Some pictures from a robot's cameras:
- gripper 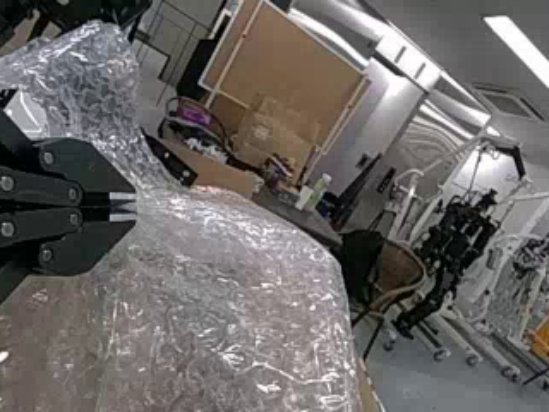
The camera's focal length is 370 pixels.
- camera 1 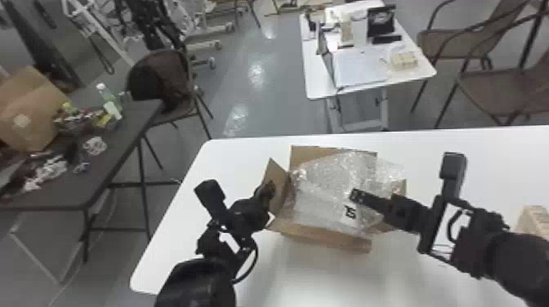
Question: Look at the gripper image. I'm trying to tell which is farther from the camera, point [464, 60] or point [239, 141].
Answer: point [464, 60]

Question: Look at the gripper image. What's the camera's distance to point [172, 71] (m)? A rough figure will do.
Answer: 5.5

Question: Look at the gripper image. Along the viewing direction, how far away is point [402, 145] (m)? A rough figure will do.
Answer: 4.7

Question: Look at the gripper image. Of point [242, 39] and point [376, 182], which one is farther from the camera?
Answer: point [376, 182]

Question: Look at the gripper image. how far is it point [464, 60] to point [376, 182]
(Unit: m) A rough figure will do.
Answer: 1.7

